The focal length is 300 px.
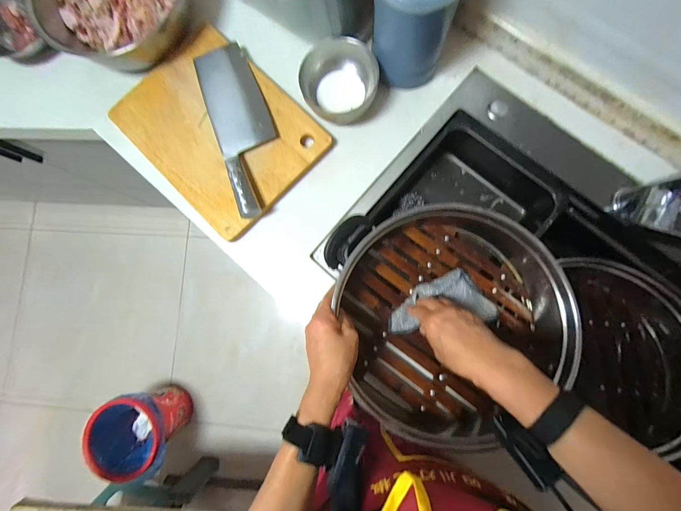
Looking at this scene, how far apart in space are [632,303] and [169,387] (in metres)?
1.47

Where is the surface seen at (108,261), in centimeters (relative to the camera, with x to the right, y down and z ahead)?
(-113.2, 3.1, 145.8)

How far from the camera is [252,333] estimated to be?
130.0 cm

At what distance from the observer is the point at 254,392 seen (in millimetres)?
1258

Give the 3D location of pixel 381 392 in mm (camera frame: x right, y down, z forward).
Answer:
(64, 212, 463)

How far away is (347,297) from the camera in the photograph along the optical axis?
48.4cm

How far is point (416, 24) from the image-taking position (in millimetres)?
431

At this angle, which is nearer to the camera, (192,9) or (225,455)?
(192,9)

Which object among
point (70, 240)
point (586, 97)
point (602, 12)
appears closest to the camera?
point (602, 12)

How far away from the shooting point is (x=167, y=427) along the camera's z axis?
3.482ft

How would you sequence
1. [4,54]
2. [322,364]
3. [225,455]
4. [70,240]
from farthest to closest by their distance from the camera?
[70,240], [225,455], [4,54], [322,364]

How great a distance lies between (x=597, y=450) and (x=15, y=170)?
1.86 meters

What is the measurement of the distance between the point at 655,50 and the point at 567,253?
31.8 centimetres

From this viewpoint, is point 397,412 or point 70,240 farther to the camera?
point 70,240

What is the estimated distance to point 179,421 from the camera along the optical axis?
114.4 centimetres

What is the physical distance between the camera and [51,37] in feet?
1.63

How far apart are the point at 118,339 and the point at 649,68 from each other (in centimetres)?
205.5

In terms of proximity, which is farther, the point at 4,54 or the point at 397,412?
the point at 4,54

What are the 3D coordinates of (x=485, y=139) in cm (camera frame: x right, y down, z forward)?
(25.7, -20.6, 53.1)

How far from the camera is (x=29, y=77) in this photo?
0.82 metres

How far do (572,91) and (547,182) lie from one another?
15.2 centimetres

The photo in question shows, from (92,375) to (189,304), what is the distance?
0.69 meters

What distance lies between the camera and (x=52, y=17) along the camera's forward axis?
53.5 centimetres
